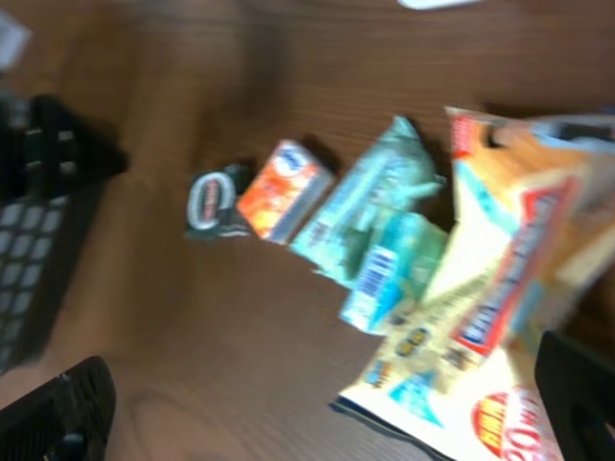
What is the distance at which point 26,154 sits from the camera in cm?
25.4

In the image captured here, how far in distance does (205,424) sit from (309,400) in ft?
0.375

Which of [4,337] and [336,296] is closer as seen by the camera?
[336,296]

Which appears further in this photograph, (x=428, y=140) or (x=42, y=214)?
(x=42, y=214)

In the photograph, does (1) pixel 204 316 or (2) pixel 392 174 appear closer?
(2) pixel 392 174

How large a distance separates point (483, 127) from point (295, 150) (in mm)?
155

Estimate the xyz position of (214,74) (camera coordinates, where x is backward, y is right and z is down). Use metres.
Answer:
(-0.473, -0.106, -0.178)

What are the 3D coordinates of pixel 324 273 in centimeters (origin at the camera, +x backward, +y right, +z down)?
(-29.7, 1.2, 3.1)

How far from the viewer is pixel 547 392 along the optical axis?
90 mm

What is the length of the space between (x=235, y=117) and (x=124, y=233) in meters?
0.205

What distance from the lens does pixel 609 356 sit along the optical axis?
0.210 metres

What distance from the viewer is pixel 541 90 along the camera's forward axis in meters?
0.259

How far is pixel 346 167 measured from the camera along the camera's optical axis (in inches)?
13.17

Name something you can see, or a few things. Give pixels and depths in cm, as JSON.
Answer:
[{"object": "snack bag", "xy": [520, 295], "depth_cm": 16.5}]

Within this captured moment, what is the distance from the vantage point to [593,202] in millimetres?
164

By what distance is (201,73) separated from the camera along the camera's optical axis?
48.8 centimetres

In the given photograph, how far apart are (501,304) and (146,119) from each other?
0.502 meters

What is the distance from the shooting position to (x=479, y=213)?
22.0 cm
